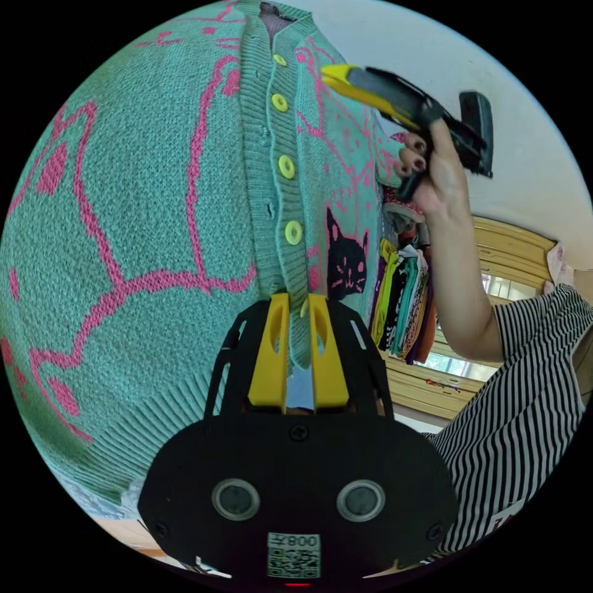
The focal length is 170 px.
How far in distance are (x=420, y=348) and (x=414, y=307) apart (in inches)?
8.14

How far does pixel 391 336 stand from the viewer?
0.683 m

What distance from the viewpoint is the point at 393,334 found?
67.6 centimetres

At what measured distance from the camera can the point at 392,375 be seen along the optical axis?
200.6cm

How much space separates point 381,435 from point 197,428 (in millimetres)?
63

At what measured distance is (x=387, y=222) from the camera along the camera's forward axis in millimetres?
698

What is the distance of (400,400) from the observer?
77.90 inches

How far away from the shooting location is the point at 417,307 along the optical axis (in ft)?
2.042

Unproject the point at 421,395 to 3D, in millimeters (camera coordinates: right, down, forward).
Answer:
(1693, 1288, 1801)

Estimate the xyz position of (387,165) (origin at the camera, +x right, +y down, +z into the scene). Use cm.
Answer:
(33.8, -51.5, 48.0)

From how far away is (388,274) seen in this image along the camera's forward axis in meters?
0.651

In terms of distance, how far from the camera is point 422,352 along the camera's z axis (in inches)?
25.82

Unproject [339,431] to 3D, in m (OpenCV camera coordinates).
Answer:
(0.014, 0.043, 0.047)

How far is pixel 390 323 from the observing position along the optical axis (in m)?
0.683
